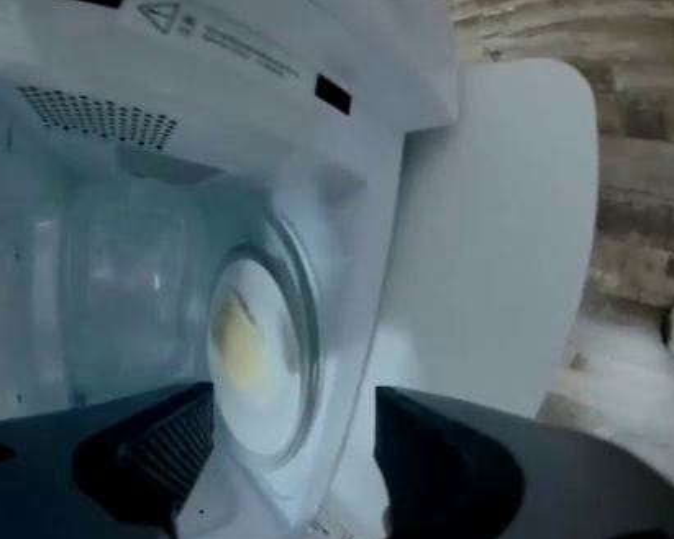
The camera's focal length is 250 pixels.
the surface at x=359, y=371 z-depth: 15.8 cm
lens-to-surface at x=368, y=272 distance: 14.3 cm
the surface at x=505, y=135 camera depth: 12.0 cm
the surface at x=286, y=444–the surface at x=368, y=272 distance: 15.4 cm
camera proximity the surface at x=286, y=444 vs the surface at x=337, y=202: the surface at x=337, y=202
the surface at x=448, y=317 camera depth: 13.9 cm
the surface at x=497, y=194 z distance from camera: 12.5 cm
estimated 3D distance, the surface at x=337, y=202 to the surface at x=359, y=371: 10.7 cm
